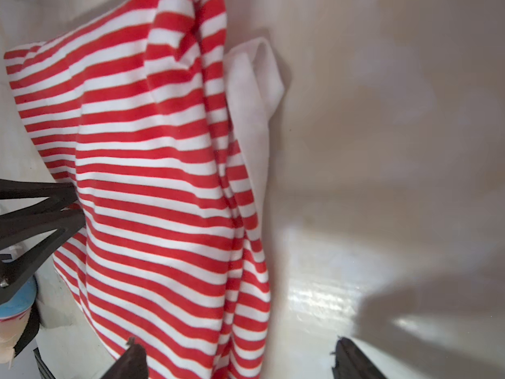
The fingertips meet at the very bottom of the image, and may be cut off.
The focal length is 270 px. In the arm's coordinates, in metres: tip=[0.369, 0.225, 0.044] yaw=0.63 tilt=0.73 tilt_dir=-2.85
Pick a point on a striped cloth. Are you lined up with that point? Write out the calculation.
Striped cloth: at (119, 93)
Spot straight below the gripper: (292, 313)
Error right in the picture ~ -0.083 m
Error up in the picture ~ 0.089 m
Picture right, in the arm's axes = (cos(yaw), sin(yaw)) = (cos(0.63), sin(0.63)) = (0.808, 0.589)
Picture up, in the arm's axes = (-sin(yaw), cos(yaw)) = (-0.589, 0.808)
Move = error right * picture right + error up * picture up = -0.083 * (0.808, 0.589) + 0.089 * (-0.589, 0.808) = (-0.119, 0.023) m
Target = tip + move = (0.369, 0.225) + (-0.119, 0.023) = (0.250, 0.248) m
Distance to move = sqrt((-0.119)**2 + 0.023**2) = 0.121 m
Lined up (within 0.02 m)? 0.121 >= 0.02, so no
